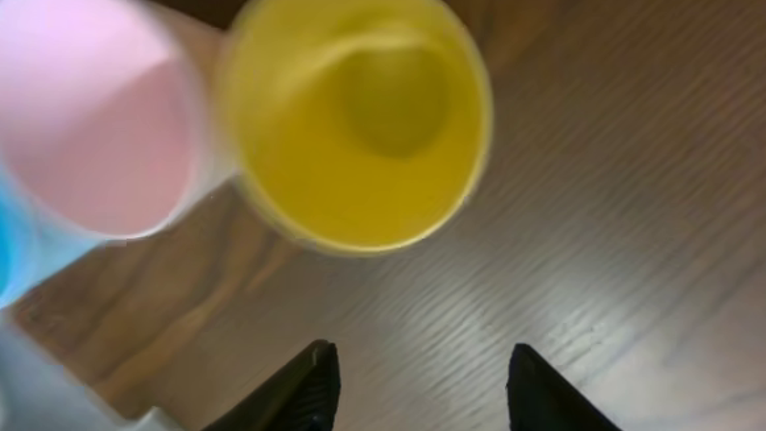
forward gap from fingertips along the approach axis to the pink cup at (99, 111)	0.06 metres
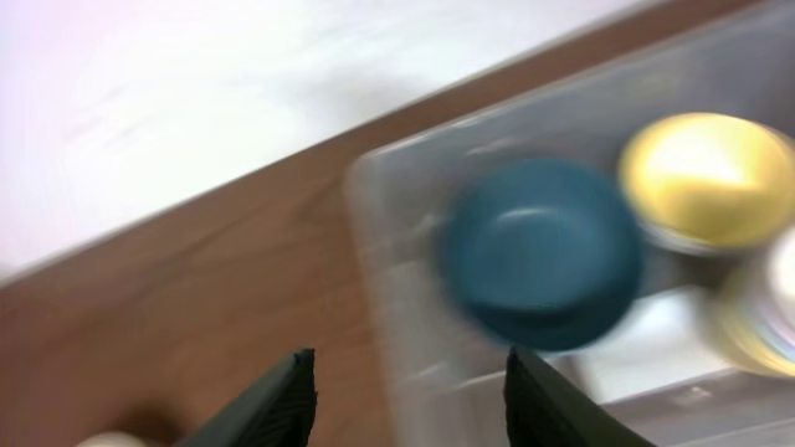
forward gap from fingertips along the approach axis to the blue bowl at (544, 252)	0.24 metres
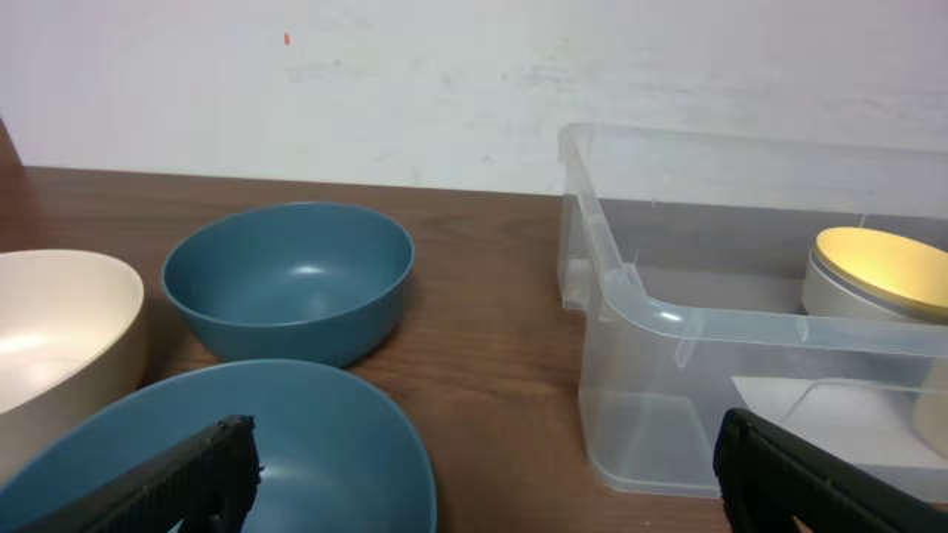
forward gap from fingertips along the approach axis to the cream bowl at (58, 341)	0.20 metres
